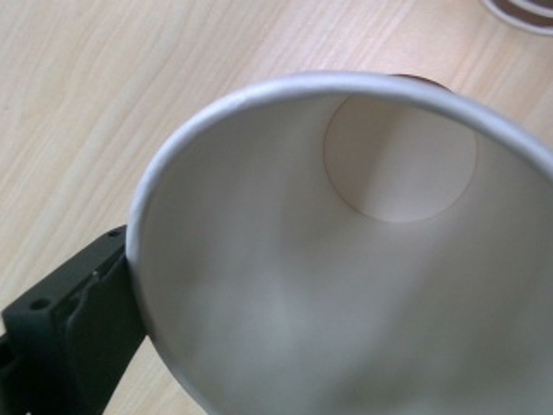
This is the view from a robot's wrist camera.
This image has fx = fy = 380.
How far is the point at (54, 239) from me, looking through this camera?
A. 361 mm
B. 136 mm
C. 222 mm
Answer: C
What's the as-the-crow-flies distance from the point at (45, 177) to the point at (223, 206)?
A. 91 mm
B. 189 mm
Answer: B
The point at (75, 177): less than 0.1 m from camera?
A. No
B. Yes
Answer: A
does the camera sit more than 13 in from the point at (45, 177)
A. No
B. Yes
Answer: A
